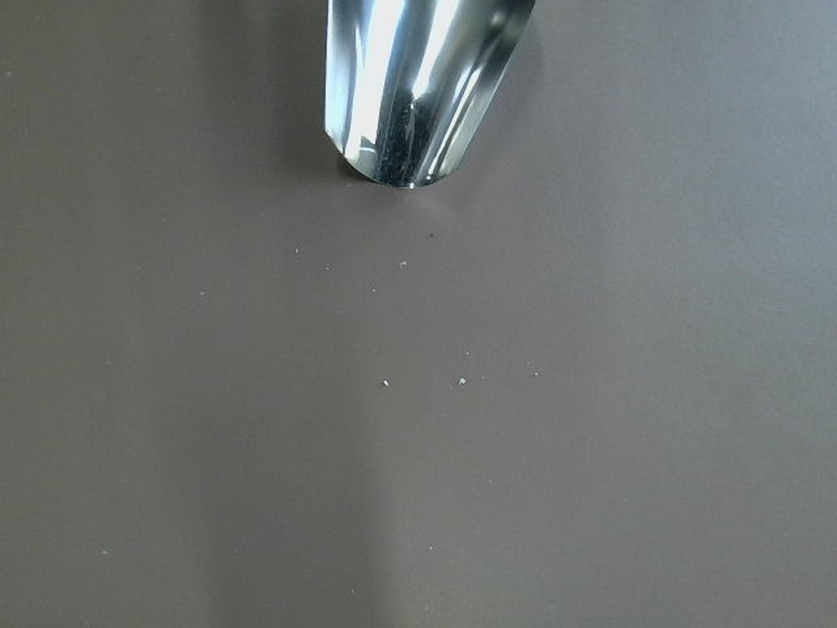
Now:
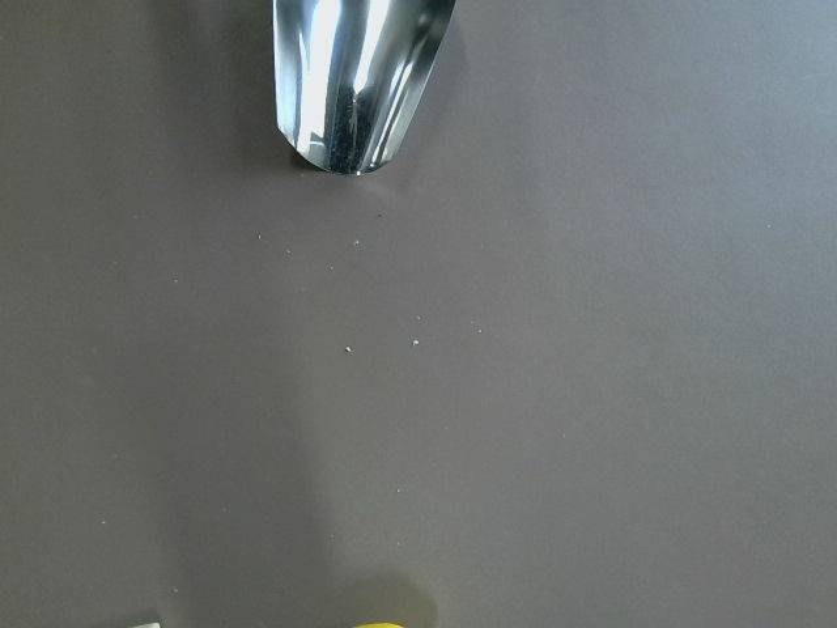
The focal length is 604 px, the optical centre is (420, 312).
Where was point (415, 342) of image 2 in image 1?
[461, 380]
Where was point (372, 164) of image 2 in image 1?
[428, 177]
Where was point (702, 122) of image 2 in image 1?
[814, 150]
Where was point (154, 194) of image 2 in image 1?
[187, 196]
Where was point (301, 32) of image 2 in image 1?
[358, 25]
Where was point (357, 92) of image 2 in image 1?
[416, 96]
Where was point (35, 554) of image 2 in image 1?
[31, 580]
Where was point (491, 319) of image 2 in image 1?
[550, 361]
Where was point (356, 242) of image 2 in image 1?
[403, 264]
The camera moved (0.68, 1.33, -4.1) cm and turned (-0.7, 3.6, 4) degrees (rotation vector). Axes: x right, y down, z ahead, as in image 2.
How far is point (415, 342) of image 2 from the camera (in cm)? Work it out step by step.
Match in image 1: (461, 380)
Lens distortion: small
With the camera's turn undone = (461, 380) rotated by (0.7, -3.6, -4) degrees = (427, 371)
Disparity in y = 371 - 342 = 29 px
Pixels from centre = 371 - 312 = 59 px
Depth = (focal length * move down - pixels from centre * move ahead) / disparity = (604 * 1.33 - 59 * (-4.1)) / 29 = (803.32 - (-241.9)) / 29 = 1045.22 / 29 = 36.0 cm
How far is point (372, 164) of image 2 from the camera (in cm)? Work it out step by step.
Match in image 1: (428, 177)
Lens distortion: small
With the camera's turn undone = (428, 177) rotated by (0.7, -3.6, -4) degrees = (380, 170)
Disparity in x = 380 - 372 = 8 px, too small to triangulate
Depth ≈ 34.4 cm
